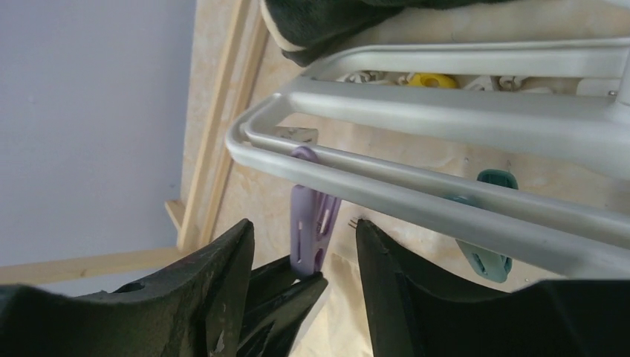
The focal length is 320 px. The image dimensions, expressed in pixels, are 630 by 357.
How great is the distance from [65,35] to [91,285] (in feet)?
1.290

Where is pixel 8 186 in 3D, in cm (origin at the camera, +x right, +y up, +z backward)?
(-43.2, -0.8, -44.8)

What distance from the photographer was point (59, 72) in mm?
459

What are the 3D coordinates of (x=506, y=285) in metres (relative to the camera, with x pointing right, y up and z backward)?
(0.115, -0.063, -0.192)

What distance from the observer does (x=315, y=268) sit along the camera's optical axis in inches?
6.86

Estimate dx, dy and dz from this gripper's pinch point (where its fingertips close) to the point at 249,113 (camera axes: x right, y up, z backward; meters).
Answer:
(-0.034, 0.059, -0.034)

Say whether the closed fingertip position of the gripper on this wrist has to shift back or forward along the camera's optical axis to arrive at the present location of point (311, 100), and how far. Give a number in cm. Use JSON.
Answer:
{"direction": "forward", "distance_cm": 3.5}

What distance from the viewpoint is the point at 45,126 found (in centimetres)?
46.0

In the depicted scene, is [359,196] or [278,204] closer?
[359,196]

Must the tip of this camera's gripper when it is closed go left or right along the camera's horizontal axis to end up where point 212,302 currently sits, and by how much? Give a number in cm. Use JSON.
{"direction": "left", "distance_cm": 2.3}

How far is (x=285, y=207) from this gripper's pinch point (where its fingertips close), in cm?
20.0

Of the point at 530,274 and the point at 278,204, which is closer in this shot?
the point at 530,274

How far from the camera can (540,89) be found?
6.93 inches

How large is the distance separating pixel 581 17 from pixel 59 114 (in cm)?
59.8

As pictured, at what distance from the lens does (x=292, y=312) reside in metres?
0.165

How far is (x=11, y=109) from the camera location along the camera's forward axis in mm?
434

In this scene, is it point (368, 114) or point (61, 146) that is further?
point (61, 146)

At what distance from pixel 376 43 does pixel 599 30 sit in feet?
0.471

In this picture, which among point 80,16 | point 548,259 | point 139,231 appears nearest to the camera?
point 548,259

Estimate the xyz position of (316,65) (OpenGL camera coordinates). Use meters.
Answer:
(0.001, 0.077, -0.216)

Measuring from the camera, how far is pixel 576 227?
9.5cm

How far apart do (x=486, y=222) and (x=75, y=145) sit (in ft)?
1.895

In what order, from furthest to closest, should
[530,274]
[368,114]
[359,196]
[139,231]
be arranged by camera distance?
[139,231], [530,274], [368,114], [359,196]

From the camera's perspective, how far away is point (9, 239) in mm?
458

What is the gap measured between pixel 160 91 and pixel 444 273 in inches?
23.02

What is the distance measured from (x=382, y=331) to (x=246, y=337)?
70mm

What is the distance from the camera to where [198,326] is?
75 mm
